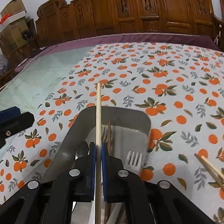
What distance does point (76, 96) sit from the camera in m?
0.35

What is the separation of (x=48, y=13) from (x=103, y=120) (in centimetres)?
177.7

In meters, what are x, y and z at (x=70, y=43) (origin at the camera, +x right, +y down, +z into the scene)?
(-0.420, -0.728, 1.229)

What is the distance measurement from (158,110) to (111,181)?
8.58 inches

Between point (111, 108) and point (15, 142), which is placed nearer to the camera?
point (111, 108)

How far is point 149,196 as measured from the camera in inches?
2.66

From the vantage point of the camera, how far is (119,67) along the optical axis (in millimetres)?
412

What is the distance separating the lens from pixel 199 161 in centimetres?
17.3

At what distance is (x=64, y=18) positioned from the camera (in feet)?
3.93

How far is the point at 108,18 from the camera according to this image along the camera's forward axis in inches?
41.38

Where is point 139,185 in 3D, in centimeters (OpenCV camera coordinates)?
(1.7, 4.2, 6.7)

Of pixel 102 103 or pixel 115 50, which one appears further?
pixel 115 50

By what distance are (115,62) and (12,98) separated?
18.77 inches

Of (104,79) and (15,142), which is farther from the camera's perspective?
(104,79)

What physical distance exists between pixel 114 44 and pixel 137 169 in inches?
22.44

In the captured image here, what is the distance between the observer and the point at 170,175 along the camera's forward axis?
0.17 meters

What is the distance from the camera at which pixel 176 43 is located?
75.2cm

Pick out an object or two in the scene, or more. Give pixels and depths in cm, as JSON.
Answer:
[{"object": "pale chopstick", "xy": [98, 119], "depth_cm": 14.2}, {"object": "metal tray", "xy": [142, 119], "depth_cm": 20.6}]
